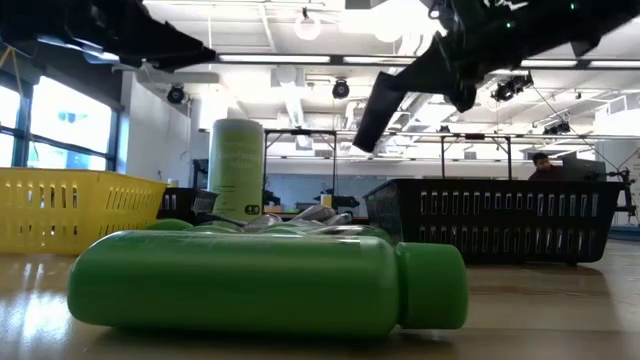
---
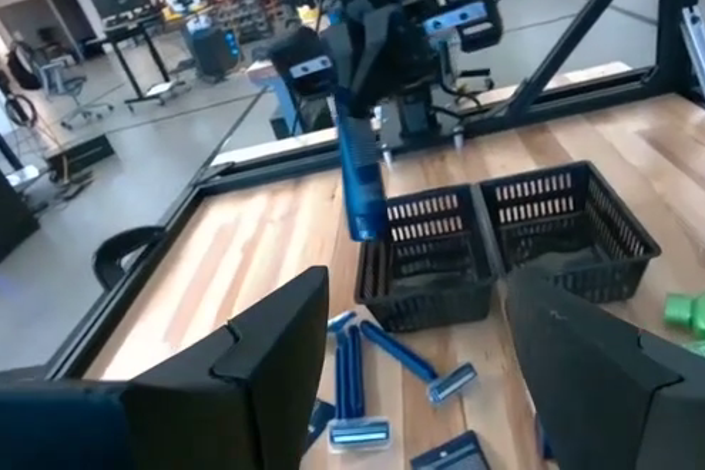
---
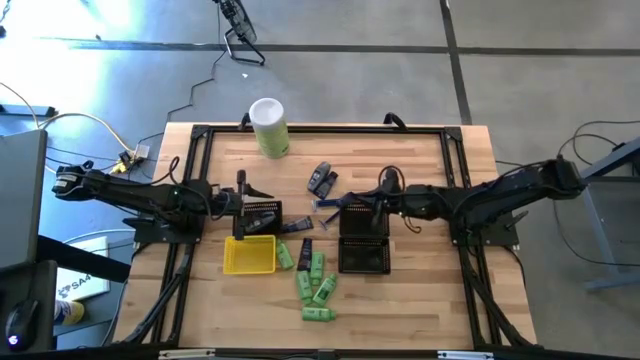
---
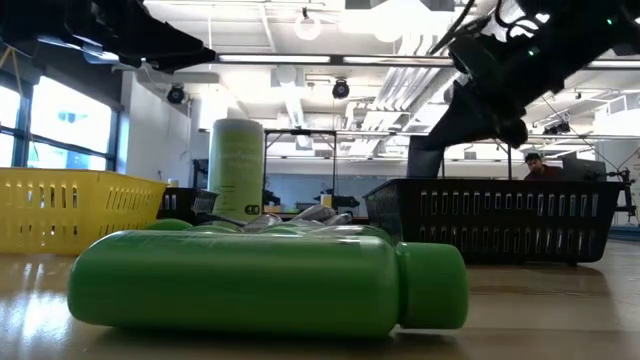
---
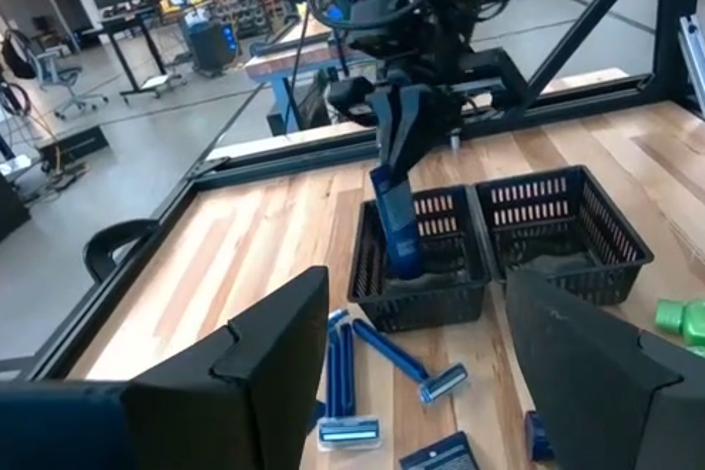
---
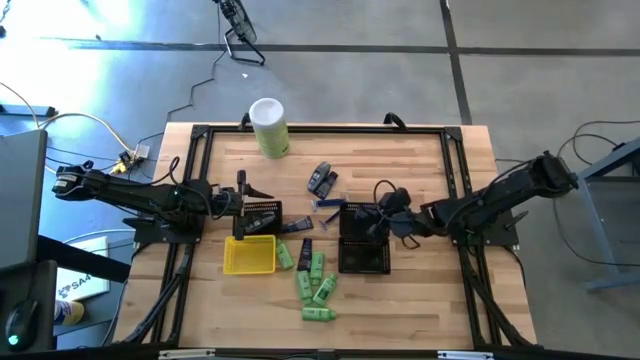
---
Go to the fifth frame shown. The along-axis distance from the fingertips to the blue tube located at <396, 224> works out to 26 cm.
